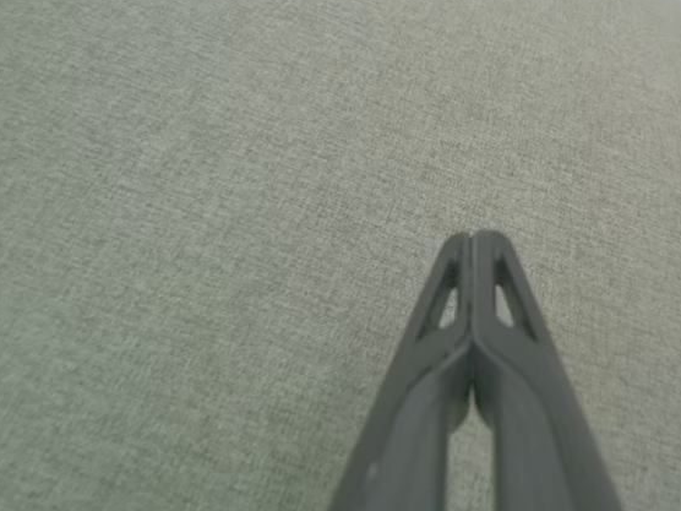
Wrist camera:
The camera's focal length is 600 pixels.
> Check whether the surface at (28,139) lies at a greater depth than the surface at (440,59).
No
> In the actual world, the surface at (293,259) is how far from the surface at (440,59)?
11.4 centimeters
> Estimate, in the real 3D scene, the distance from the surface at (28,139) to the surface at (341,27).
11.7 centimeters
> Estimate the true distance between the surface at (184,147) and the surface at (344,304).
7.0 centimeters
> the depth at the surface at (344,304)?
16.6 centimeters
